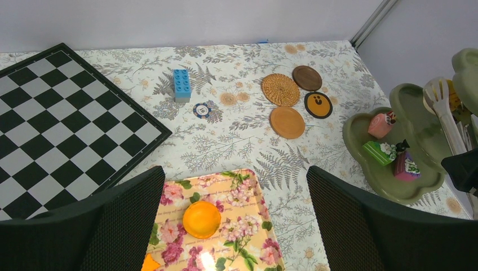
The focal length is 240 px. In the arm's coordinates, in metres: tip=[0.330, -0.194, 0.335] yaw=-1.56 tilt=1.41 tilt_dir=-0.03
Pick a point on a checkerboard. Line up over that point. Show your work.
Checkerboard: pixel (80, 134)
Spot straight below the gripper: (191, 238)
Gap right in the picture: about -0.217 m
Gap up in the picture: about 0.164 m
Picture right, in the arm's axes = (cos(yaw), sin(yaw)) = (cos(-1.56), sin(-1.56)) = (0.011, -1.000)
Picture up, in the arm's axes = (-sin(yaw), cos(yaw)) = (1.000, 0.011)
Move = gap right * picture right + gap up * picture up = -0.217 * (0.011, -1.000) + 0.164 * (1.000, 0.011) = (0.162, 0.219) m
Goal = tip + move = (0.330, -0.194) + (0.162, 0.219) = (0.492, 0.025) m
Distance to move = sqrt(0.162^2 + 0.219^2) = 0.272 m
Lined up before the move (within 0.02 m)? 0.272 >= 0.02, so no
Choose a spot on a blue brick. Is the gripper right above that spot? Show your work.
Blue brick: pixel (180, 73)
Spot straight below the gripper: (191, 238)
Gap right in the picture: about -0.062 m
Gap up in the picture: about 0.331 m
Picture right, in the arm's axes = (cos(yaw), sin(yaw)) = (cos(-1.56), sin(-1.56)) = (0.011, -1.000)
Picture up, in the arm's axes = (-sin(yaw), cos(yaw)) = (1.000, 0.011)
Move = gap right * picture right + gap up * picture up = -0.062 * (0.011, -1.000) + 0.331 * (1.000, 0.011) = (0.330, 0.066) m
Goal = tip + move = (0.330, -0.194) + (0.330, 0.066) = (0.660, -0.128) m
Distance to move = sqrt(0.330^2 + 0.066^2) = 0.337 m
Lined up (within 0.02 m)? 0.337 >= 0.02, so no
